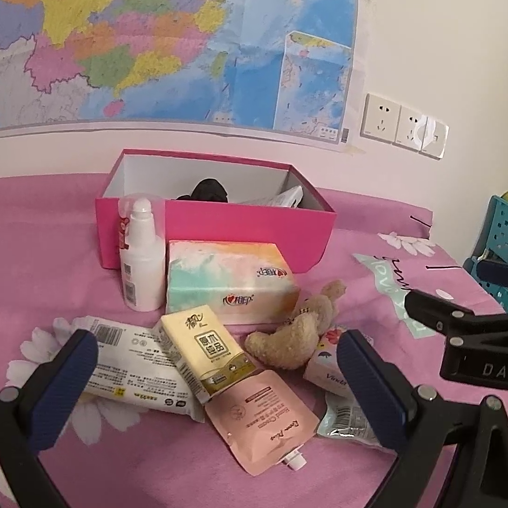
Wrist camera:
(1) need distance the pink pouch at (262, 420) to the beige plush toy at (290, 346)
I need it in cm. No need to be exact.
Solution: about 6 centimeters
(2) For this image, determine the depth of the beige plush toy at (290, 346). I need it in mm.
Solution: about 210 millimeters
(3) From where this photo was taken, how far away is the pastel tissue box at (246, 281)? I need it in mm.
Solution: about 260 millimeters
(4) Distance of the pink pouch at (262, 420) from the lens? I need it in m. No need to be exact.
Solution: about 0.18 meters
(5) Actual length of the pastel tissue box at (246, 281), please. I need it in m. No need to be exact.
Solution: about 0.12 meters
